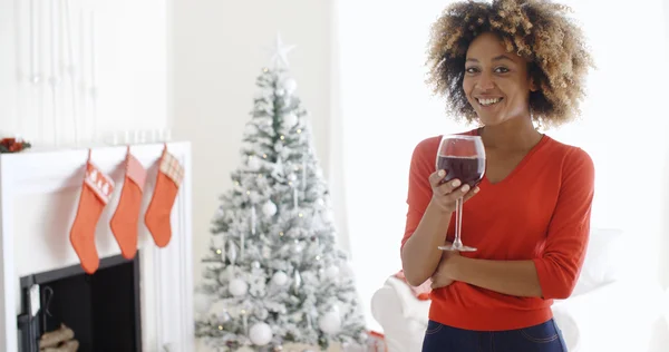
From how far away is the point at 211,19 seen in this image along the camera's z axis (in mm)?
4578

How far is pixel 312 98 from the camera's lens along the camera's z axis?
450cm

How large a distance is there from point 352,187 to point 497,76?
116 inches

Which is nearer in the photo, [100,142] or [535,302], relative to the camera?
[535,302]

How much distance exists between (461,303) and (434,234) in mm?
160

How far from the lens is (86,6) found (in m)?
3.13

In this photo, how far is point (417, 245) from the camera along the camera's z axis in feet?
4.70

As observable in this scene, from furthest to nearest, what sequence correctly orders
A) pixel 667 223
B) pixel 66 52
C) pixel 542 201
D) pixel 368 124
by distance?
pixel 368 124, pixel 667 223, pixel 66 52, pixel 542 201

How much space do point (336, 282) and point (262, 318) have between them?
1.28 ft

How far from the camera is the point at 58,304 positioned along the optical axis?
3.28m

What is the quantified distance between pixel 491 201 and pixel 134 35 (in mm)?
2485

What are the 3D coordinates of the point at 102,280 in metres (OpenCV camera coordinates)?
(-1.10, 0.49, 3.46)

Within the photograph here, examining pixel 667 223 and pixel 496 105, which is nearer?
pixel 496 105

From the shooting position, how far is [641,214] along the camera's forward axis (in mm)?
3635

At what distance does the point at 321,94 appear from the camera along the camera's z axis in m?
4.48

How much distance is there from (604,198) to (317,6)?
2.02 meters

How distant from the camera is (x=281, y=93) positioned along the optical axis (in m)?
3.45

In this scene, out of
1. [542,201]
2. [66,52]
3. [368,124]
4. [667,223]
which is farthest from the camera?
[368,124]

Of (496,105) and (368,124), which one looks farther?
(368,124)

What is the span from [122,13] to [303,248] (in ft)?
4.52

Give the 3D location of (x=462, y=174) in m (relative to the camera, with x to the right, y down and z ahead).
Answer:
(0.23, 0.00, 1.29)

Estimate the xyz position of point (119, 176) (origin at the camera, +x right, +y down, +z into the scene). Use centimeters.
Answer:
(-94, 0, 320)

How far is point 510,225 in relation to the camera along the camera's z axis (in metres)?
1.42
